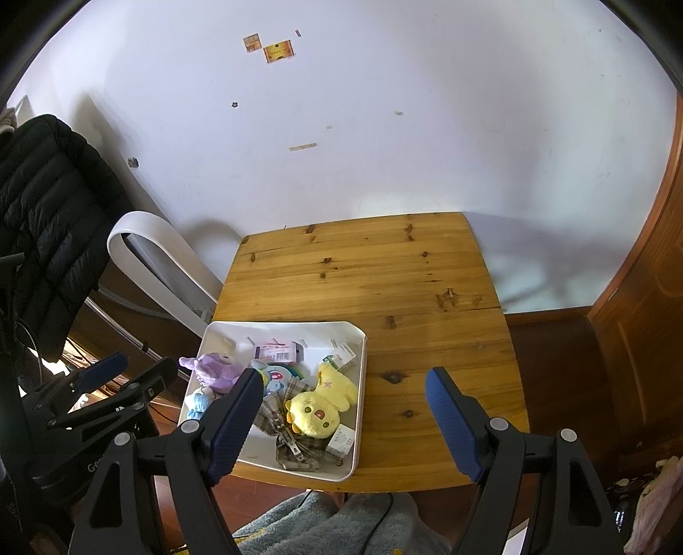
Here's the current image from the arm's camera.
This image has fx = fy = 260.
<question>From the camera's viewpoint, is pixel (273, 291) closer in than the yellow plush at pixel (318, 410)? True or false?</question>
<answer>false</answer>
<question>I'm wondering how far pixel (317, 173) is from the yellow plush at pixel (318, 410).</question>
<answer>Approximately 52.7 cm.</answer>
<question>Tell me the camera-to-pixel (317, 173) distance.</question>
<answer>Roughly 60.1 cm from the viewpoint.</answer>
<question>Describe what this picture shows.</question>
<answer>A white bin holding soft toys, small boxes and other items sits on a table in front of a marked wall, with black gripper parts in the foreground and a dark quilted jacket at the left.</answer>
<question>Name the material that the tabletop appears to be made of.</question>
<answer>The tabletop appears to be wood, with visible grain and dark knots.</answer>
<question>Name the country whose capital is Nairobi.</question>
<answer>Nairobi is the capital of Kenya.</answer>
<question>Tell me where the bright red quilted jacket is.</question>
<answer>The quilted jacket is black rather than red, and it's on the left side of the photo.</answer>
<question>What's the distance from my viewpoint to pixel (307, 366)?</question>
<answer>Roughly 46.8 cm from the viewpoint.</answer>
